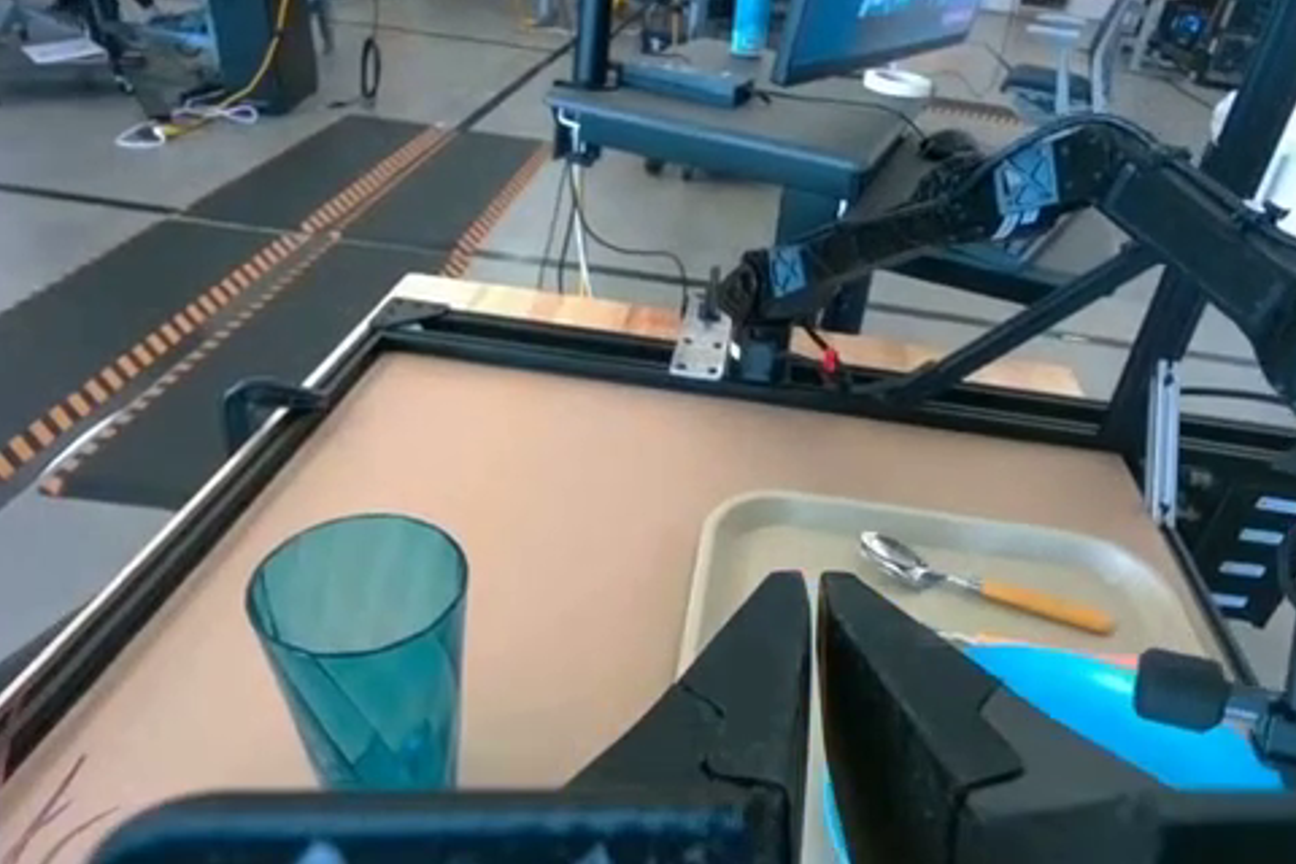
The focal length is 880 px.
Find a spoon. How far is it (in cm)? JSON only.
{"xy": [884, 552], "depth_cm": 70.3}
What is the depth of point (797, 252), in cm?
75.2
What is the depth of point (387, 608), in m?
0.44
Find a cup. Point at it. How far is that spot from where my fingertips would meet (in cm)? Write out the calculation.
Where the fingertips would meet: pixel (815, 611), depth ~ 11.0 cm
Cup: pixel (357, 592), depth ~ 42.9 cm
Ahead = object depth - fingertip depth = 42.9 - 11.0 = 31.9 cm
Right of the fingertips ~ -19.5 cm
Down from the fingertips ~ 4.7 cm
Total distance = sqrt(ahead**2 + right**2 + down**2) = sqrt(31.9**2 + (-19.5)**2 + 4.7**2) = 37.7 cm
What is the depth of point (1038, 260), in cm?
112.7
